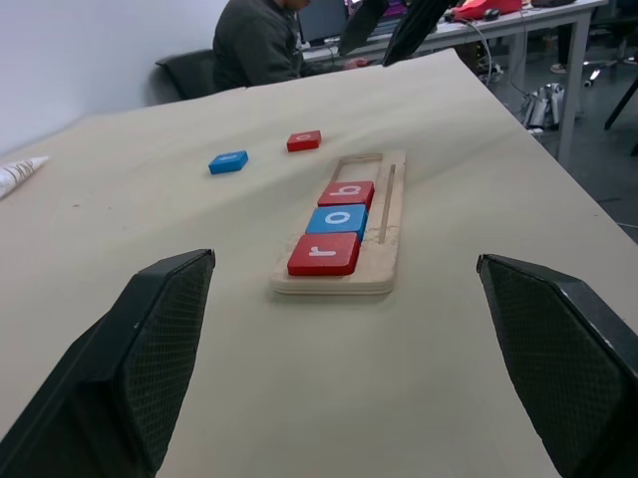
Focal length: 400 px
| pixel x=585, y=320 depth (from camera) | 6.5 cm |
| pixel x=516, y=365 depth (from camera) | 8.4 cm |
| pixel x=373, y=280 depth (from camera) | 18.0 cm |
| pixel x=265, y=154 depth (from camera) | 38.5 cm |
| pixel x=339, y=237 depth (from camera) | 20.6 cm |
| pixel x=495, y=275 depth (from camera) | 9.6 cm |
